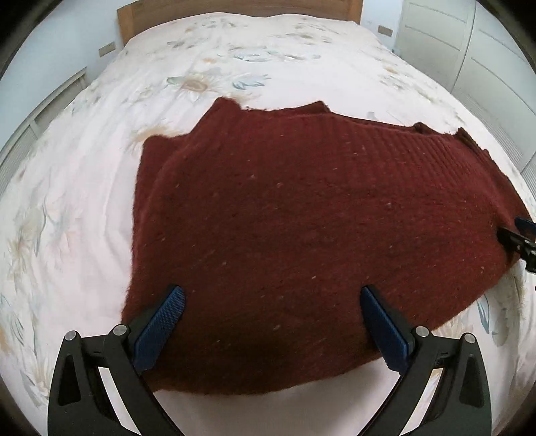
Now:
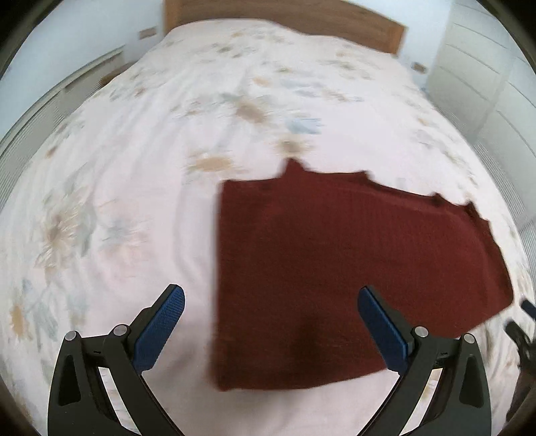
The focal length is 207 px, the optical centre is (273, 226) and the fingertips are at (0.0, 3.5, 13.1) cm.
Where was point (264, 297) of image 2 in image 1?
[183, 254]
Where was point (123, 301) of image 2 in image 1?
[63, 290]
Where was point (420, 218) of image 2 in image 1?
[405, 141]
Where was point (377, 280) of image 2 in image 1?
[354, 220]
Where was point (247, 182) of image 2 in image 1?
[173, 137]
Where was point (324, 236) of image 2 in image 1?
[266, 174]
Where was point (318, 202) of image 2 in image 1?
[256, 136]
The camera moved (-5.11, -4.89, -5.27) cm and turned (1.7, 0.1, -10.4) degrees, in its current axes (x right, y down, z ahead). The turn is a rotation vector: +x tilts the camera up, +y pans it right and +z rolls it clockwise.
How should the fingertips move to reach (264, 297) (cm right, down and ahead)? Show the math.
Same point in image 1: (183, 254)
Lens distortion: small
Corrected for the turn = (183, 254) rotated by (-1.7, -0.1, 10.4) degrees = (178, 243)
Parallax in x = 178 - 264 = -86 px
Pixels from centre = 178 - 273 = -95 px
Depth = (focal length · move right - pixels from centre · move ahead) / parallax = (207 · (-5.11) - (-95) · (-5.27)) / (-86) = (-1057.77 - 500.65) / (-86) = -1558.42 / (-86) = 18.1 cm
Right of the camera ≈ -0.8 cm
Down from the camera ≈ 6.5 cm
From the fingertips = (right, down, depth) - fingertips = (-0.8, 6.5, 18.1) - (0.0, 3.5, 13.1) = (-0.8, 3.0, 5.0) cm
Between the fingers? no
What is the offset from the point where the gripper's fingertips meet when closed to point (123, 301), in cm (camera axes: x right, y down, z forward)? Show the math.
Same point in image 1: (63, 290)
Lens distortion: too large to triangulate
Estimated depth ≈ 15.9 cm
Right of the camera ≈ -15.3 cm
Down from the camera ≈ 7.7 cm
From the fingertips = (right, down, depth) - fingertips = (-15.3, 7.7, 15.9) - (0.0, 3.5, 13.1) = (-15.3, 4.2, 2.8) cm
Between the fingers? no
